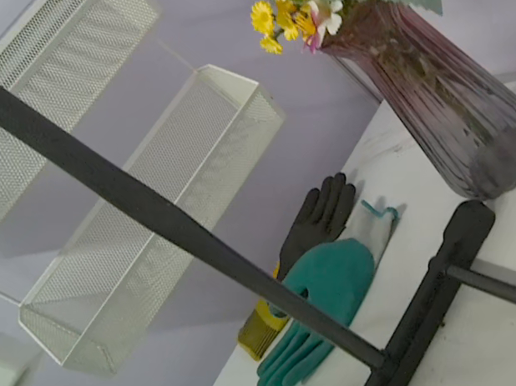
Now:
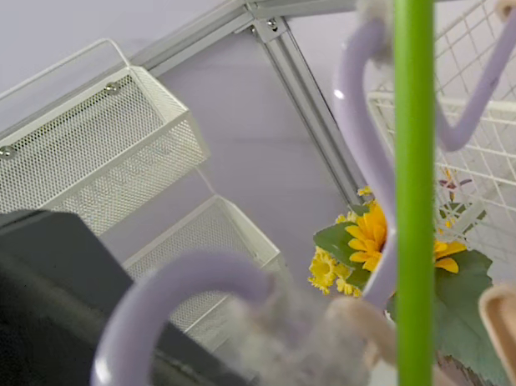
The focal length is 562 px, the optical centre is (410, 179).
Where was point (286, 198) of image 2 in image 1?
[267, 63]
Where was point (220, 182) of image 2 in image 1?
[189, 54]
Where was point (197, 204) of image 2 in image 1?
[179, 86]
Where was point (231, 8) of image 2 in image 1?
out of view
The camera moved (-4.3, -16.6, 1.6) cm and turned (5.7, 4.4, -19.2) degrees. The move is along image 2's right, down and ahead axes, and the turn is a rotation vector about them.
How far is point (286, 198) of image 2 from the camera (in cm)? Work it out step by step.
Match in image 1: (267, 63)
Lens distortion: small, but non-square pixels can throw off triangulation
Depth by eye ≈ 76.6 cm
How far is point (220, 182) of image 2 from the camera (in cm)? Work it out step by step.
Match in image 1: (189, 54)
Lens distortion: small, but non-square pixels can throw off triangulation
Depth by eye ≈ 70.8 cm
